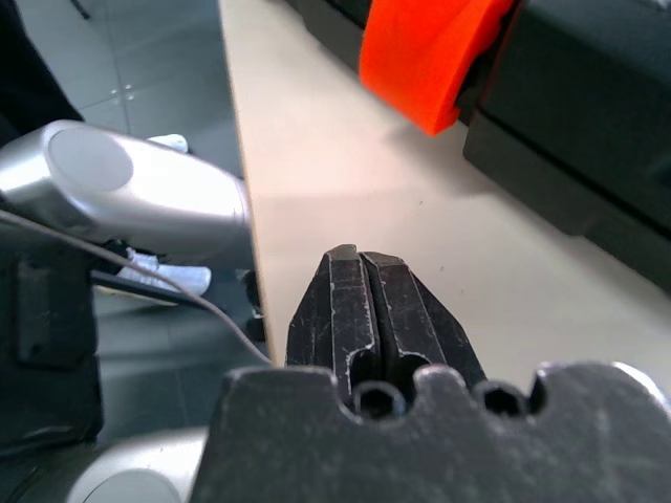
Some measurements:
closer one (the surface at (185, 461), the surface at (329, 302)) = the surface at (329, 302)
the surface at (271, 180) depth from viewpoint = 147 mm
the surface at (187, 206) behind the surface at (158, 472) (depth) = 95 mm
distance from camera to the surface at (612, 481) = 40 mm
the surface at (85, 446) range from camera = 233 mm
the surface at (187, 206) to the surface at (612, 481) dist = 324 mm
